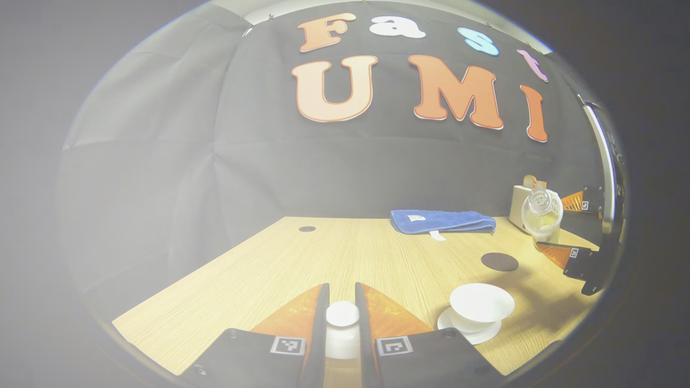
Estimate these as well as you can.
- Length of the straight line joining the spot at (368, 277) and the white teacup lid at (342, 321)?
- 25.9 cm
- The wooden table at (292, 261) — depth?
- 38.3 cm
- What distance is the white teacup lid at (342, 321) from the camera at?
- 8.7 cm
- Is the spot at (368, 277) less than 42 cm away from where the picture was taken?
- Yes
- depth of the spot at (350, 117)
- 62.1 cm
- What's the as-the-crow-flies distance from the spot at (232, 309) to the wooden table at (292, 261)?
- 19.7 cm
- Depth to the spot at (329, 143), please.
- 65.0 cm
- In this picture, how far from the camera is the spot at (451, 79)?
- 49.3 cm
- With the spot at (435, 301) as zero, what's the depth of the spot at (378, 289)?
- 5.4 cm
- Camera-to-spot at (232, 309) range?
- 19.3 cm
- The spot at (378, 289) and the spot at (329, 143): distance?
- 54.1 cm
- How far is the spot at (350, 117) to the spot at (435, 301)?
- 64.0 cm
